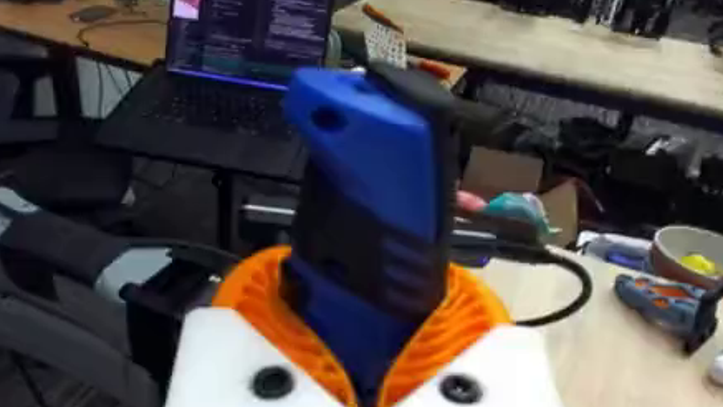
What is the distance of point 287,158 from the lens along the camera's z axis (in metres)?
0.99

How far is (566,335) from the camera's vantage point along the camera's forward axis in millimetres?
691

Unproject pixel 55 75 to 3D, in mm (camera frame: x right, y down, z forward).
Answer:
(-1057, -443, 2080)

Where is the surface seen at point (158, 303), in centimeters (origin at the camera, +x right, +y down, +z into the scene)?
(-12.2, 6.0, 36.1)

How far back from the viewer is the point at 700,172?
246.6 cm

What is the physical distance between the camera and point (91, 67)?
237.4cm

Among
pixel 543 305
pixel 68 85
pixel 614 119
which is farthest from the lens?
pixel 614 119

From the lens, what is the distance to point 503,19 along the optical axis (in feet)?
8.32

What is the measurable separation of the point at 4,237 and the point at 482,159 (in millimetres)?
902

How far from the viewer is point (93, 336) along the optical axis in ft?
1.34

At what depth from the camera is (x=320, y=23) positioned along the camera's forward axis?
42.65 inches

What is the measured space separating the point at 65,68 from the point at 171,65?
1.17 metres

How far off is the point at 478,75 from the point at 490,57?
71 millimetres

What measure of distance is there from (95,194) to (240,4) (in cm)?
67.1

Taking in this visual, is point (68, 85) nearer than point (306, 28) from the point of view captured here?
No

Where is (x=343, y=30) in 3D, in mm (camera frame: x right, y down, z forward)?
(-60, -571, 2006)

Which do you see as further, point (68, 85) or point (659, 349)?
point (68, 85)

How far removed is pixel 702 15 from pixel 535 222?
5034 mm

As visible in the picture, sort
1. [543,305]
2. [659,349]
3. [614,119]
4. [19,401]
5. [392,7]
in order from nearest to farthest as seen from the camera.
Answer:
[659,349] < [543,305] < [19,401] < [392,7] < [614,119]

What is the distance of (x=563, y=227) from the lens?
103.0cm

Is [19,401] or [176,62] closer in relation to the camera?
[176,62]

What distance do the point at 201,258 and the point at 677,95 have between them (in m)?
1.91

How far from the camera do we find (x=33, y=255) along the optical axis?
15.50 inches
